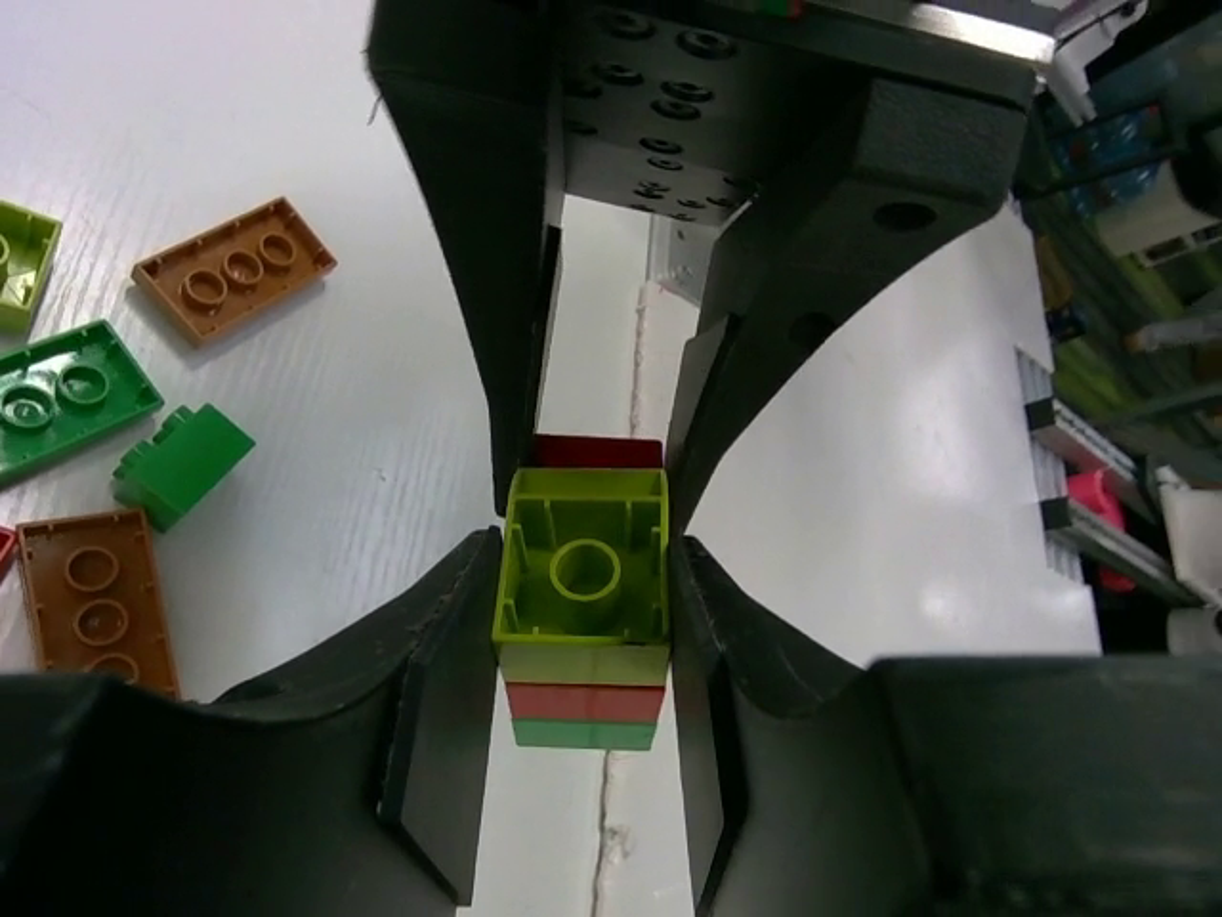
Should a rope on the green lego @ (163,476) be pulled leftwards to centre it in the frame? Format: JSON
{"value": "no"}
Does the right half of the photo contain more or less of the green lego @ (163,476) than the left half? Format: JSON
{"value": "less"}
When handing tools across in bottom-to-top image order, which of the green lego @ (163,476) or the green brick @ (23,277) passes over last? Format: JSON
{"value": "the green brick"}
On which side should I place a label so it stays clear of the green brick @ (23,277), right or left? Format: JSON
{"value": "right"}
